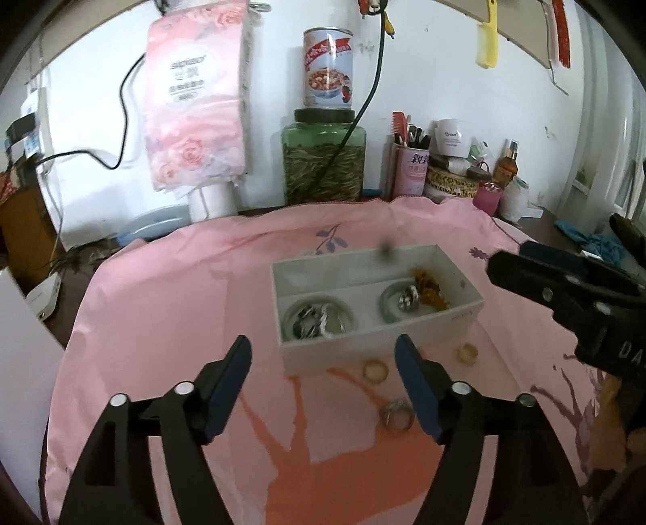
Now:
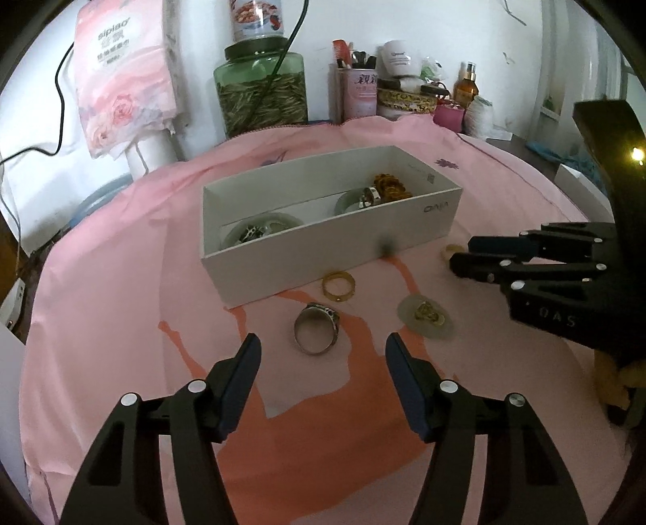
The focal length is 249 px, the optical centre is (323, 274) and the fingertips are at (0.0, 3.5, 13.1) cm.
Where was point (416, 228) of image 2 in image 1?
[444, 330]
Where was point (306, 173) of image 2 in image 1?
[360, 264]
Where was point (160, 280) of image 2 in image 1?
[221, 333]
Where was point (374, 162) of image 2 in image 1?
[418, 258]
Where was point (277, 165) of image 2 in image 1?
[335, 252]
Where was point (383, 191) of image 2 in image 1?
[422, 291]
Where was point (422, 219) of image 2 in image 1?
[450, 325]
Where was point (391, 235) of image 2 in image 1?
[423, 336]
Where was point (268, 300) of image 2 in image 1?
[321, 376]
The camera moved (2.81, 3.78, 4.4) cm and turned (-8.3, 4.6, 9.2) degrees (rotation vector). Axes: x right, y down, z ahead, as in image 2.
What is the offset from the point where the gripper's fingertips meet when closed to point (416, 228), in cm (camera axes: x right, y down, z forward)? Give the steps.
In image 1: (444, 330)
Lens distortion: too large to triangulate
Estimated depth ≈ 16.9 cm
Right of the camera ≈ 6.7 cm
Down from the camera ≈ -3.3 cm
Offset = (right, down, depth) - fingertips = (6.7, -3.3, 16.9) - (0.0, 3.5, 13.1) = (6.7, -6.8, 3.8) cm
Between the fingers? no
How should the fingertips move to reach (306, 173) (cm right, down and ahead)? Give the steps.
In image 1: (360, 264)
Lens distortion: too large to triangulate
Estimated depth ≈ 20.7 cm
Right of the camera ≈ -1.5 cm
Down from the camera ≈ -8.9 cm
Offset = (right, down, depth) - fingertips = (-1.5, -8.9, 20.7) - (0.0, 3.5, 13.1) = (-1.5, -12.4, 7.6) cm
Between the fingers? no
